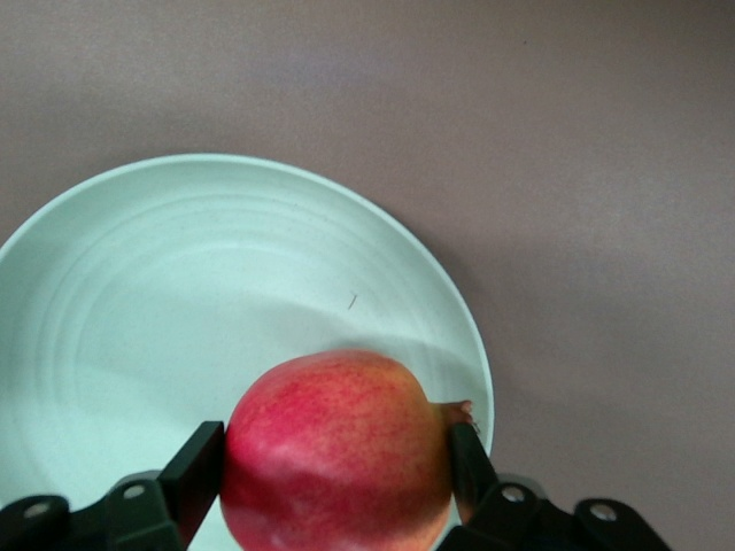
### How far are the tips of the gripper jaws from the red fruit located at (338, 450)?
~4.7cm

